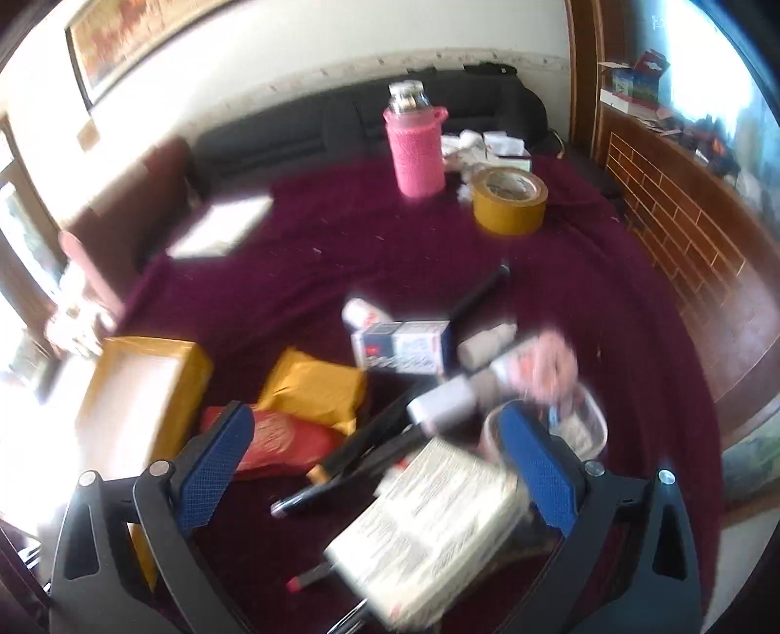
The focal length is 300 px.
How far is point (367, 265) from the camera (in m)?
0.36
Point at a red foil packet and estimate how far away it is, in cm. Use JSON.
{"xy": [288, 445], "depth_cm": 21.3}
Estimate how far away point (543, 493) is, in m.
0.07
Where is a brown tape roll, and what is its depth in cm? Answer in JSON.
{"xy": [510, 199], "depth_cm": 33.2}
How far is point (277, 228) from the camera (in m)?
0.47
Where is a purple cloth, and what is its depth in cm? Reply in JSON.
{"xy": [340, 232], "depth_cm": 41.9}
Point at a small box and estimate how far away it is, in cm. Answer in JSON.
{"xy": [396, 346], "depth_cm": 23.0}
